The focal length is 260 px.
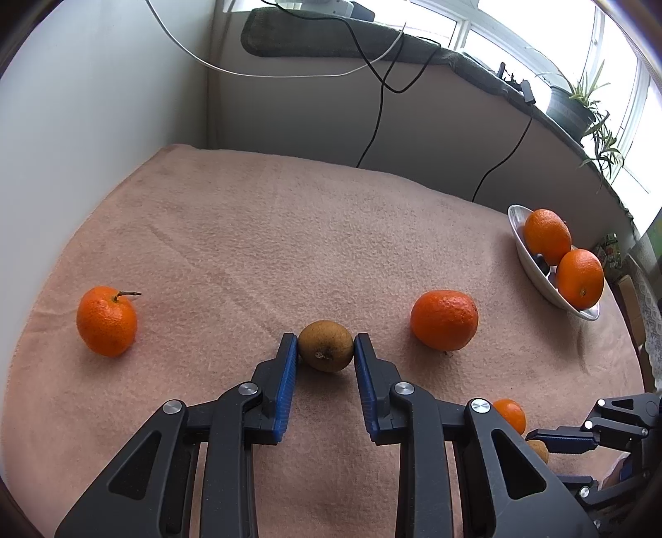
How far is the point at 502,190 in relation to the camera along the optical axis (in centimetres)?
41.2

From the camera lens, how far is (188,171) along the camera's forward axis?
206 millimetres

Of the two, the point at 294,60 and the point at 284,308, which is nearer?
the point at 284,308

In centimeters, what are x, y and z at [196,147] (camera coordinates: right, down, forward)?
(-20.6, -20.4, 32.8)

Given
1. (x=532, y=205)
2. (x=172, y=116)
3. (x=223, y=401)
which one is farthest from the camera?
(x=532, y=205)

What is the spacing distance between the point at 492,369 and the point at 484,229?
0.573ft

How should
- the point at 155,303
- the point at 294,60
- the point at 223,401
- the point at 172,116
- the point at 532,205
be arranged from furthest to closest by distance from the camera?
the point at 532,205, the point at 294,60, the point at 172,116, the point at 155,303, the point at 223,401

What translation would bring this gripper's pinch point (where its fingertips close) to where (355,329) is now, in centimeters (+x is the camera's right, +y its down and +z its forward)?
(1.7, -0.4, 1.1)

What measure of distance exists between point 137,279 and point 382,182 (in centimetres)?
24.1

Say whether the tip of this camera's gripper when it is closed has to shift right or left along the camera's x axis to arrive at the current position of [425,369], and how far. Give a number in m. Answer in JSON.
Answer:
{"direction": "right", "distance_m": 0.057}

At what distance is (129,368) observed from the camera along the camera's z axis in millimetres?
96

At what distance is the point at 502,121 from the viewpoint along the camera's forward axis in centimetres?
30.6

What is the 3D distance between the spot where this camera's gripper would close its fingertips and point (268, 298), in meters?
0.041

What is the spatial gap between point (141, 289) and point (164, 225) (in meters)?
0.058

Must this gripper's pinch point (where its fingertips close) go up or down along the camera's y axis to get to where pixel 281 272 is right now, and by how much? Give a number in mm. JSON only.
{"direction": "up", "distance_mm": 37}

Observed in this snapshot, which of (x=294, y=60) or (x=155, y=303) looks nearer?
(x=155, y=303)

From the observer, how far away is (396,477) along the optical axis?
89 millimetres

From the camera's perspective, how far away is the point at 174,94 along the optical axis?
8.39 inches

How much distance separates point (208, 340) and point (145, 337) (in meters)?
0.039

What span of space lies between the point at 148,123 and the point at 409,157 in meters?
0.386

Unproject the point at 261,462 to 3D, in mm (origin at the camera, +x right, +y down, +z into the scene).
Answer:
(-28, 81, 86)

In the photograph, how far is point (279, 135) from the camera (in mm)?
361

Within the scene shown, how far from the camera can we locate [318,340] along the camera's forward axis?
0.111m

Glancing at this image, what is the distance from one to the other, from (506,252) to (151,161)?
404 mm

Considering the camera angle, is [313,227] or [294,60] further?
[294,60]

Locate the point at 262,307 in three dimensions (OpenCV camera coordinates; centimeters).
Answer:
(-3.5, 1.8, 13.7)

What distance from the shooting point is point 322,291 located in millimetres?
153
